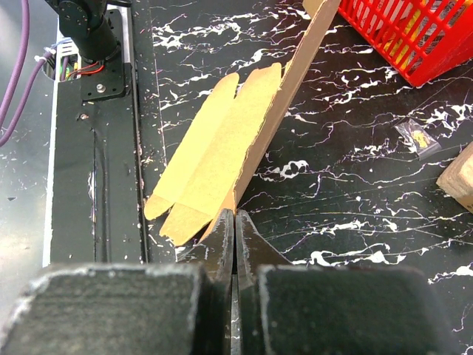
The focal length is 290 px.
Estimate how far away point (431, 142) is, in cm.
42.2
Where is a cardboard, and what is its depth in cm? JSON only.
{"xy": [212, 184], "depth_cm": 37.3}
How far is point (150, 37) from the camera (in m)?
0.523
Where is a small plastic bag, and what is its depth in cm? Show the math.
Location: (421, 143)
Edge pixels: (401, 123), (432, 154)
Span in pixels = √((432 - 401)² + (154 - 123)²) = 44 px
Real span ≈ 6.2 cm
Distance from the camera = focal length · real span / span in pixels = 290 · 6.2 / 44 = 40.9 cm
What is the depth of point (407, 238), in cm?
37.7
